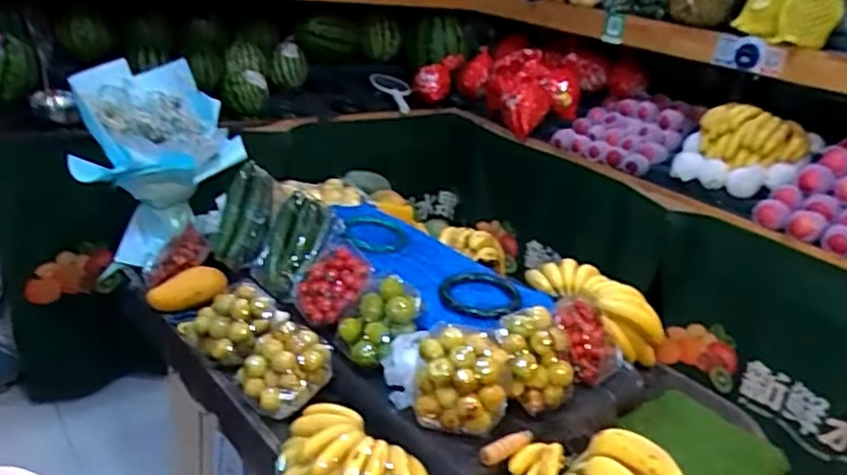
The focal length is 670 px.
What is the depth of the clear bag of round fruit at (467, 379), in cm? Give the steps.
Edge pixels: (457, 326), (457, 433)
Real span ≈ 16.2 cm
Apparent span = 433 − 326 = 107 px
Distance from the camera = focal length × real span / apparent span = 670 × 16.2 / 107 = 101.4 cm
